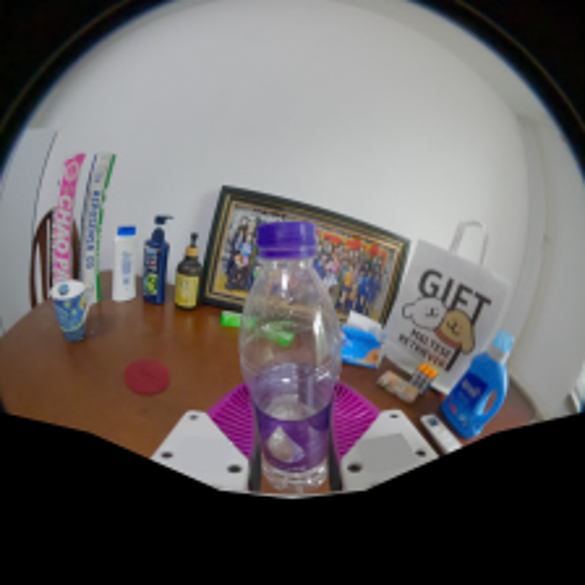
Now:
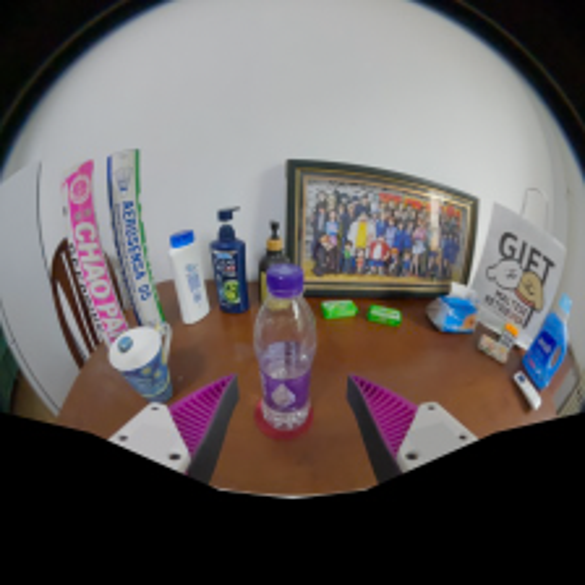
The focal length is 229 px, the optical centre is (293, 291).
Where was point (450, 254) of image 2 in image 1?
[368, 292]
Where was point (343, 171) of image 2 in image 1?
[268, 201]
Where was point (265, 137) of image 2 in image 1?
[214, 164]
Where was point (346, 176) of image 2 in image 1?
[269, 206]
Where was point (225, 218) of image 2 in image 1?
[160, 222]
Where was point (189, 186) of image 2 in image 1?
[149, 194]
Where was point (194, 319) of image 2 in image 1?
[120, 299]
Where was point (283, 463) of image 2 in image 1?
[127, 407]
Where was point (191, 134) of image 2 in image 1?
[163, 151]
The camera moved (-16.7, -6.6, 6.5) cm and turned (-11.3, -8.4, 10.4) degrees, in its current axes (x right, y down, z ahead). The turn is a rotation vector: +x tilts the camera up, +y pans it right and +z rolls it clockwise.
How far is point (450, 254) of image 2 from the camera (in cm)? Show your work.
Match in image 1: (368, 292)
Lens distortion: too large to triangulate
Depth ≈ 58.3 cm
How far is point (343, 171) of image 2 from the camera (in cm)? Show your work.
Match in image 1: (268, 201)
Lens distortion: too large to triangulate
Depth ≈ 49.2 cm
